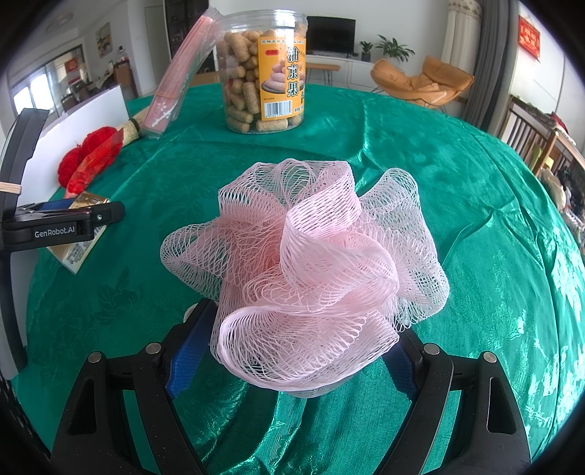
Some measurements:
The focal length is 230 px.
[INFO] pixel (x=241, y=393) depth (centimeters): 9
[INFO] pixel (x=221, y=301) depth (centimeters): 10
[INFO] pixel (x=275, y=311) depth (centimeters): 8
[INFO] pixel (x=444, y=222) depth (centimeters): 15
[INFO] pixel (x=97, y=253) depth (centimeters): 14
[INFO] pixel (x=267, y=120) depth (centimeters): 23
